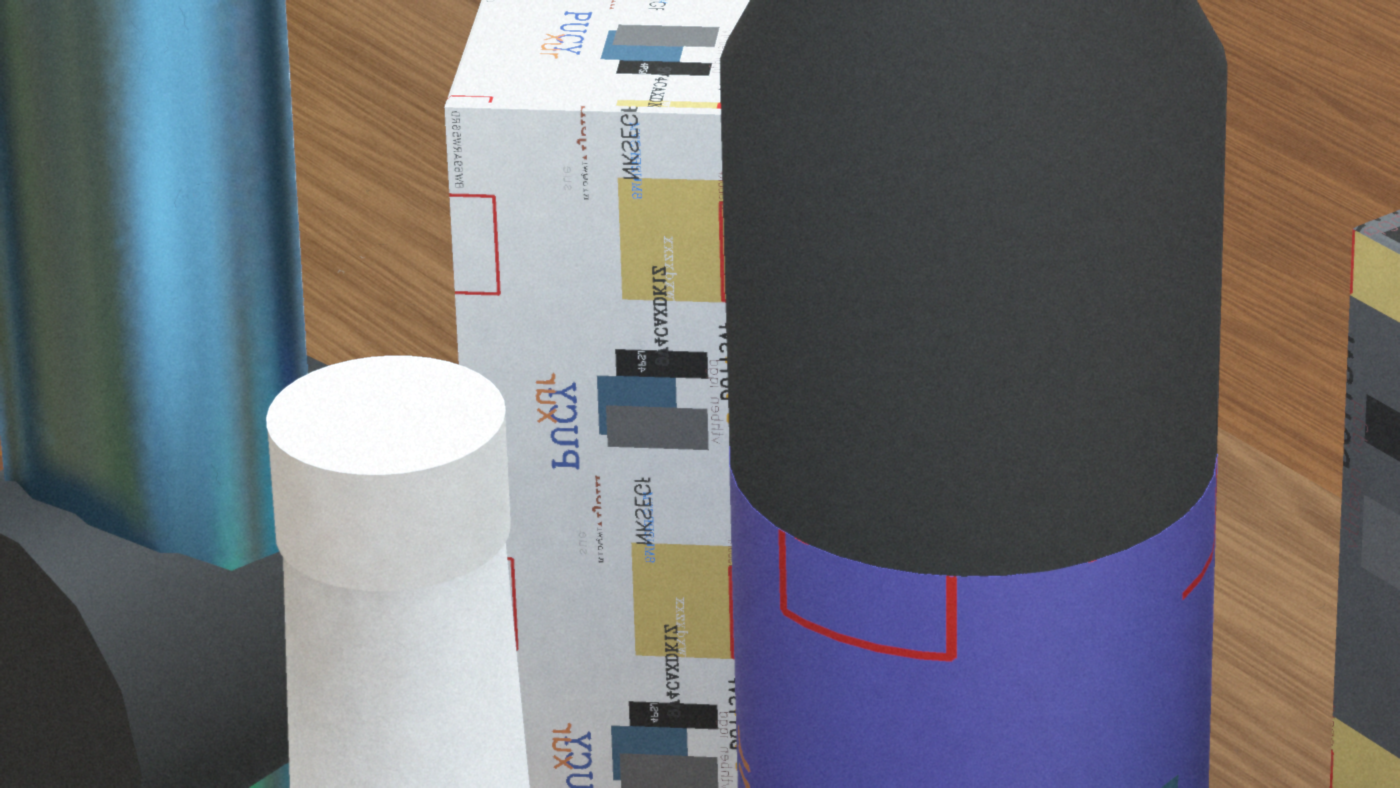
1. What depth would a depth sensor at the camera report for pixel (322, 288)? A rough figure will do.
52 inches.
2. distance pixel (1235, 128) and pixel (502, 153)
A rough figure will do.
94 inches.
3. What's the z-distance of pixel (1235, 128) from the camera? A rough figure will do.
133 inches.
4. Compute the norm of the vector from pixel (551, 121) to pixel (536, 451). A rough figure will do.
3 inches.
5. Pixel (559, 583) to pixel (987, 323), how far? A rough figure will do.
9 inches.
